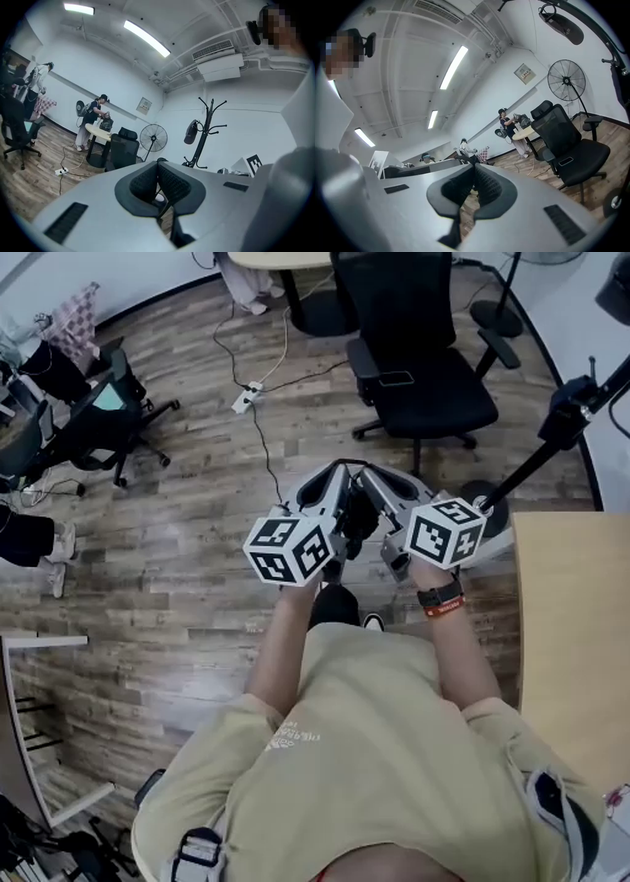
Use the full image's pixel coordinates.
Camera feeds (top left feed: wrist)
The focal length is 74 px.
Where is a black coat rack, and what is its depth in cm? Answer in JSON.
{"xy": [206, 129], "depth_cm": 75.8}
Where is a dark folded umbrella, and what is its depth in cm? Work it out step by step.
Pixel: (190, 132)
Endpoints: (188, 144), (195, 119)
Size in pixels = √((195 - 188)² + (144 - 119)²) = 26 px
Real size ≈ 33.6 cm
Depth = focal length × real size / size in pixels = 74 × 33.6 / 26 = 95.6 cm
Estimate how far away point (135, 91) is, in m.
2.720
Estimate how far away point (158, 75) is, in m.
2.376
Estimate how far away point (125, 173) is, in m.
0.071
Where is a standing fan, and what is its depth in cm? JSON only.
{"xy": [153, 141], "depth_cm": 226.5}
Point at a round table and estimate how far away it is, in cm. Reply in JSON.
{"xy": [99, 132], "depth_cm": 132.1}
